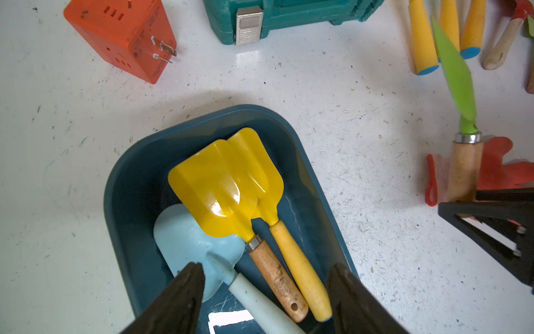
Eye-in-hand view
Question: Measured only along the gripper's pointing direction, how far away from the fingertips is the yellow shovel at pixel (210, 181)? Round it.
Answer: 0.10 metres.

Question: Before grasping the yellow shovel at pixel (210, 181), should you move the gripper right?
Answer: No.

